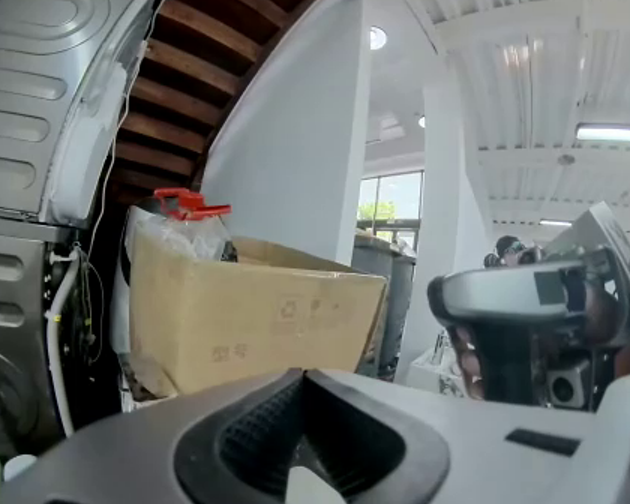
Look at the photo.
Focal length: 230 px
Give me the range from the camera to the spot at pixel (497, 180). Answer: 3275 millimeters.
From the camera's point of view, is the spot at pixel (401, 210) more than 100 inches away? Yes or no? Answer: Yes.
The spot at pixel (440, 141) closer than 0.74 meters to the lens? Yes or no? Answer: No.
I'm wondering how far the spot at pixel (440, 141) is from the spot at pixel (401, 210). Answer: 2679 millimeters.
